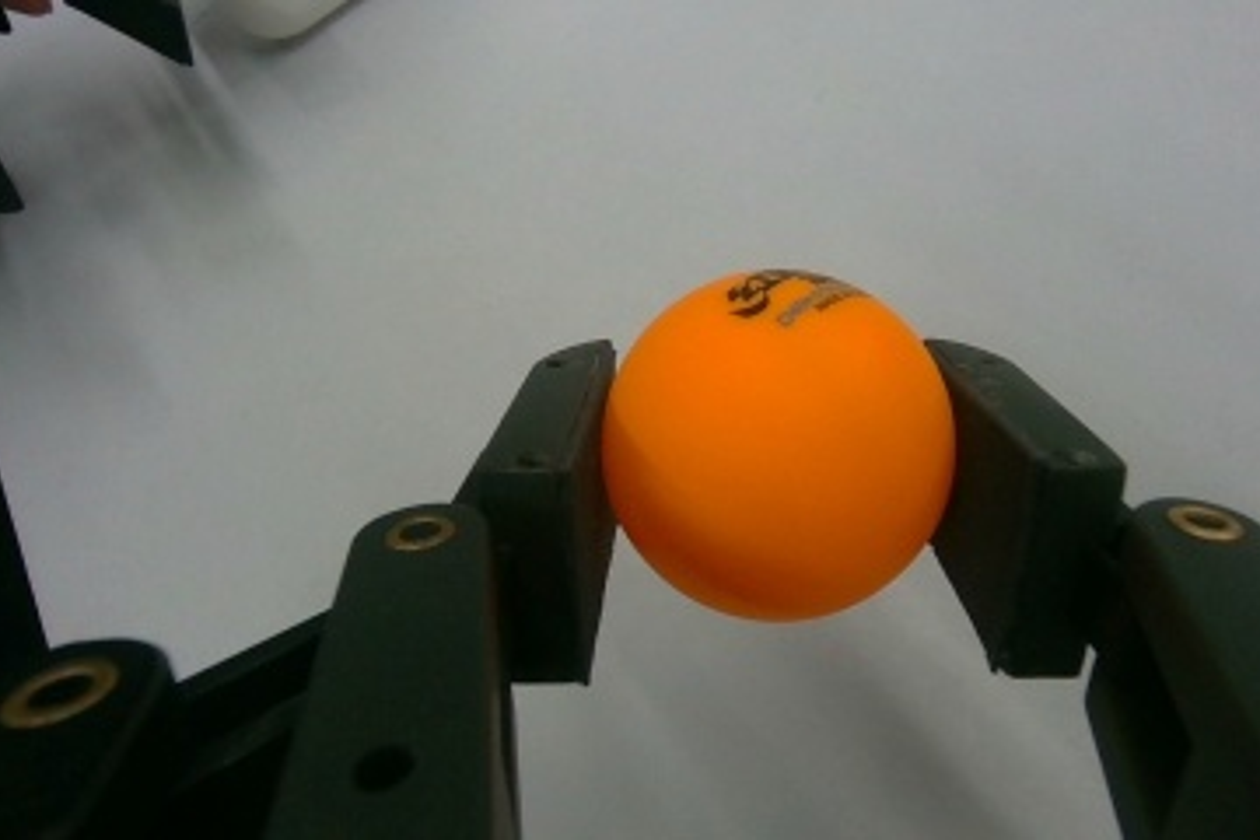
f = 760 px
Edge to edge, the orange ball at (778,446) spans 4.1 centimetres.
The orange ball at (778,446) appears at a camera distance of 8.0 centimetres.
